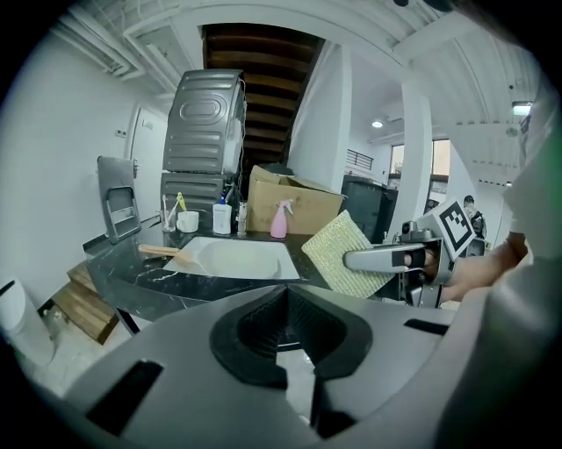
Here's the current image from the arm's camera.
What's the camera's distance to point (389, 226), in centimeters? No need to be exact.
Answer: About 127 cm.
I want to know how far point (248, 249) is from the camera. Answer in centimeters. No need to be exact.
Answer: About 57 cm.
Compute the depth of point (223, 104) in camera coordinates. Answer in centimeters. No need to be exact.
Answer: About 71 cm.
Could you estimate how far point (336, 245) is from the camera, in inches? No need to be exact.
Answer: About 7 in.
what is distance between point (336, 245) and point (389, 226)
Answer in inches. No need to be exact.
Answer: About 62 in.
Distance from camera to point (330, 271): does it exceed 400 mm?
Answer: No.
